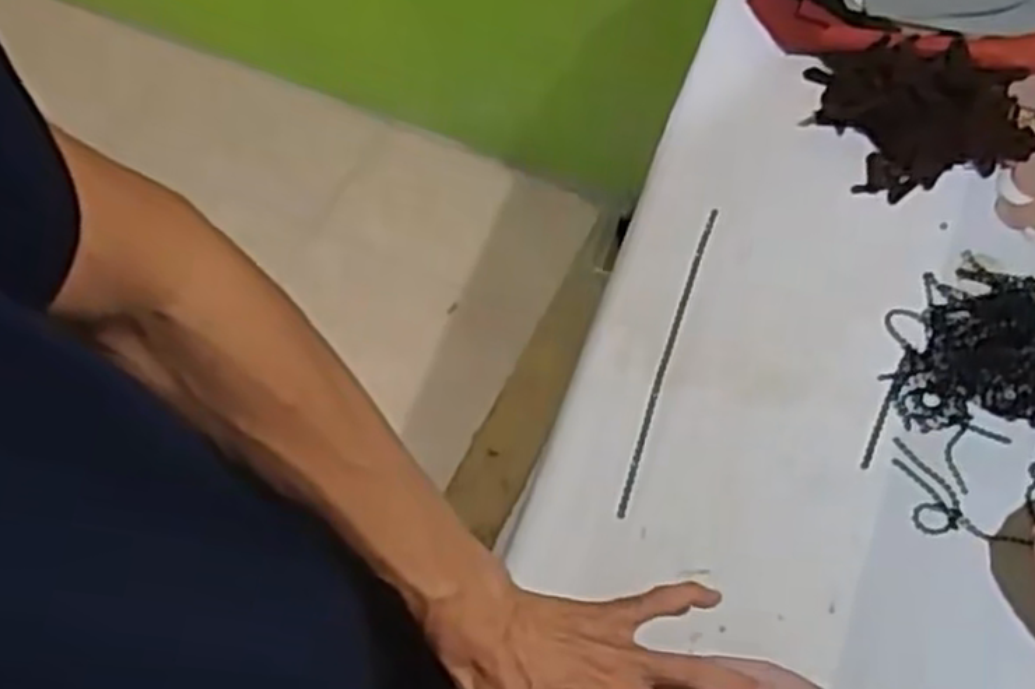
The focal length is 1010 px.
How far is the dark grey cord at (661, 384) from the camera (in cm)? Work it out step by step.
Edges: (713, 209), (616, 519)
Actual span ≈ 22.3 cm
Span in the image = √((713 − 616)² + (519 − 209)²) = 325 px
Distance = focal length × actual span ÷ span in the image = 1010 × 22.3 ÷ 325 = 69.3 cm
